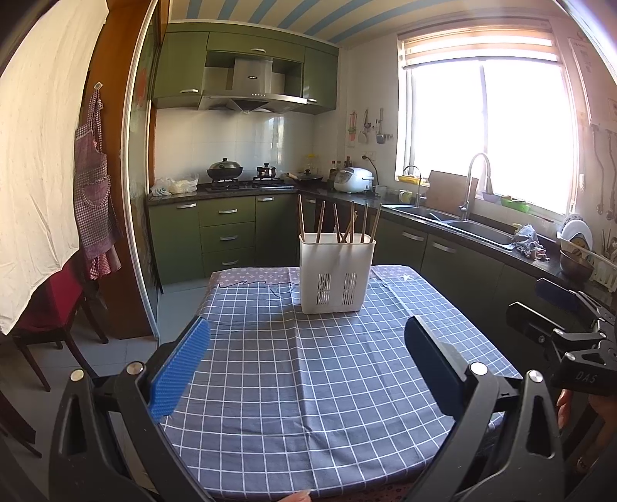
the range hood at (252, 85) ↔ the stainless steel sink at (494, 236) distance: 218.4cm.
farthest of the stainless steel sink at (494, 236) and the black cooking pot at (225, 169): The black cooking pot.
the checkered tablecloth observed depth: 28.2cm.
